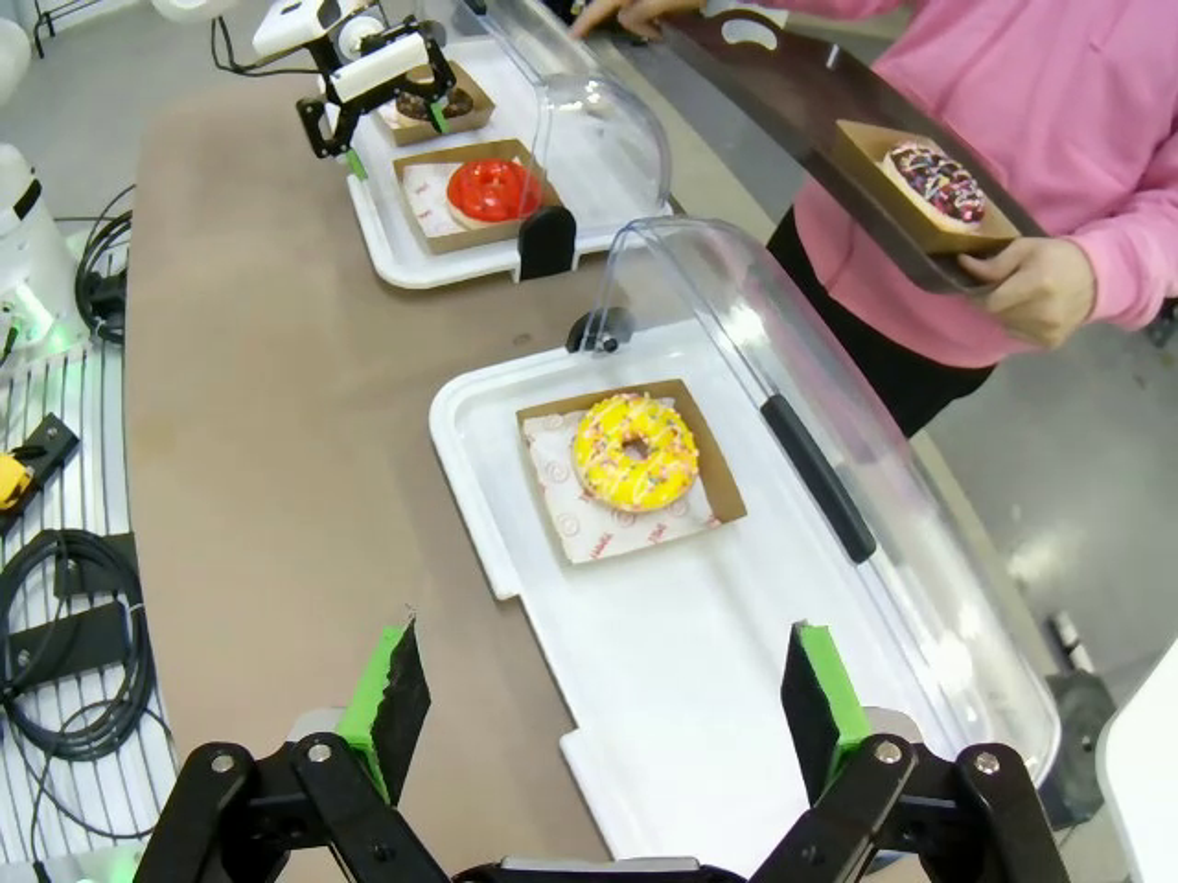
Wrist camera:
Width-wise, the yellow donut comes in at 9.3 centimeters.
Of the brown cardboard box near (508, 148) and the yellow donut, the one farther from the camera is the brown cardboard box.
